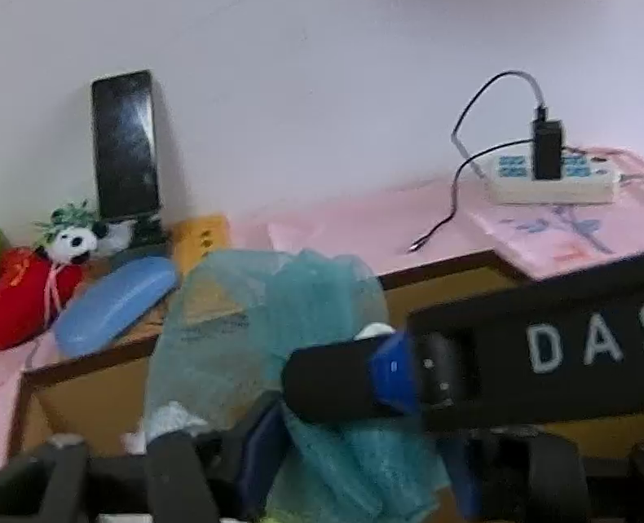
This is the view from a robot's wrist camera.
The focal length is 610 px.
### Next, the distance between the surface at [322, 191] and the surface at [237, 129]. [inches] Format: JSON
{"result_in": 5.3}

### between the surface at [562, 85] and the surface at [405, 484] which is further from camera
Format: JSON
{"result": "surface at [562, 85]"}

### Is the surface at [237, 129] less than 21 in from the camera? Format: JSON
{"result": false}

